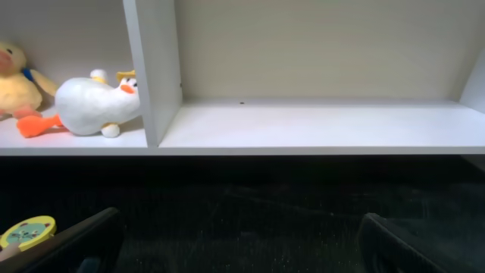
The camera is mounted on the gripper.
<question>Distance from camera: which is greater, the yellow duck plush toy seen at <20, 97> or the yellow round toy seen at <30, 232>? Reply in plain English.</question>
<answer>Probably the yellow duck plush toy.</answer>
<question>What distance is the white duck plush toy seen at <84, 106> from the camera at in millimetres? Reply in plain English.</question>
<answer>Depth: 312 millimetres.</answer>
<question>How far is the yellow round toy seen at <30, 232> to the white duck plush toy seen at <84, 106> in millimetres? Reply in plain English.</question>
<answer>approx 156 millimetres</answer>
